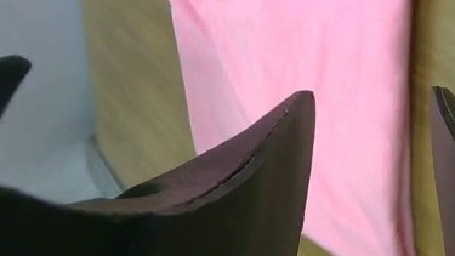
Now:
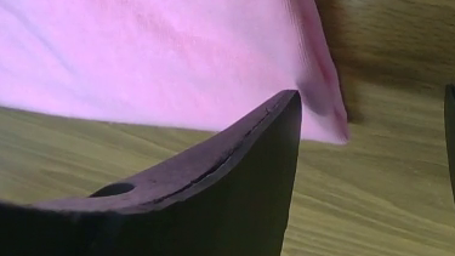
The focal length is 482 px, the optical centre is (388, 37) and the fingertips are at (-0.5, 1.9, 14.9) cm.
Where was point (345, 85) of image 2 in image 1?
out of view
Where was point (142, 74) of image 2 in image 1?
[312, 211]
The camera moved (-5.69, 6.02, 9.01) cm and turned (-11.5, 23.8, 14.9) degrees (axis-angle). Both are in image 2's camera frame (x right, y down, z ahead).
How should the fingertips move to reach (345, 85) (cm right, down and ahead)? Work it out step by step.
Match in image 1: out of view, so can't triangulate
Depth ≈ 16.3 cm
Right of the camera = (x - centre x) · depth / focal length = (345 - 388) · 16.3 / 482 = -1.5 cm
Down from the camera = (y - centre y) · depth / focal length = (85 - 37) · 16.3 / 482 = 1.6 cm
From the fingertips = (right, down, depth) - fingertips = (-1.5, 1.6, 16.3) - (-0.5, 1.9, 14.9) = (-1.0, -0.3, 1.4) cm
Would closing now pinch that exact spot? maybe
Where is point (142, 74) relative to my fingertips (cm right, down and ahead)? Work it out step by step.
Match in image 1: (312, 211)
Lens distortion: small
Without the rotation = (312, 211) rotated by (11.5, -23.8, -14.9) degrees = (135, 167)
Disparity in y = 167 - 74 = 93 px
Pixels from centre = 167 - 37 = 130 px
Depth = (focal length · move down - pixels from centre · move ahead) / disparity = (482 · 6.02 - 130 · 9.01) / 93 = (2901.64 - 1171.3) / 93 = 1730.34 / 93 = 18.6 cm
Right of the camera = (x - centre x) · depth / focal length = (142 - 388) · 18.6 / 482 = -9.5 cm
Down from the camera = (y - centre y) · depth / focal length = (74 - 37) · 18.6 / 482 = 1.4 cm
From the fingertips = (right, down, depth) - fingertips = (-9.5, 1.4, 18.6) - (-0.5, 1.9, 14.9) = (-9.0, -0.5, 3.7) cm
Would closing now pinch that exact spot? no
